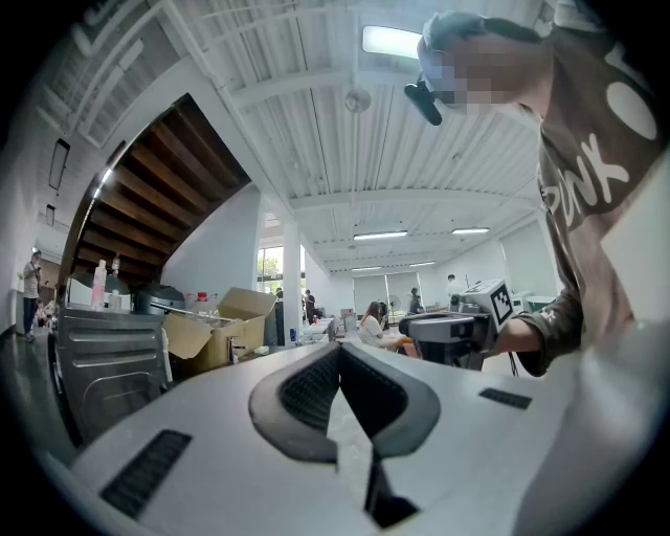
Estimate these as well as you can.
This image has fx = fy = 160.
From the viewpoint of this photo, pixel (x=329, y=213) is 2972 mm away.
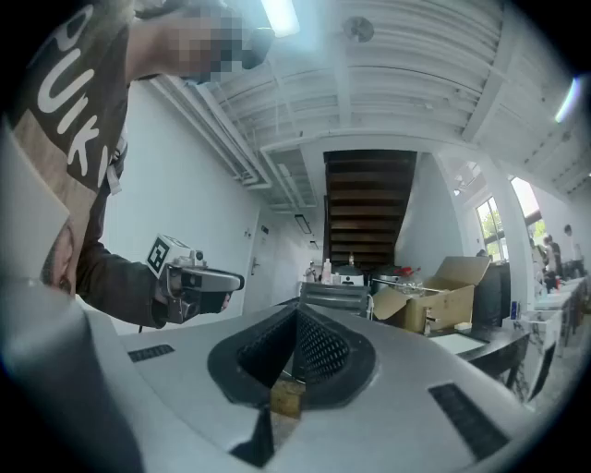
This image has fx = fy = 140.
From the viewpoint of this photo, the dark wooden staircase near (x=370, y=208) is 2099 mm away.
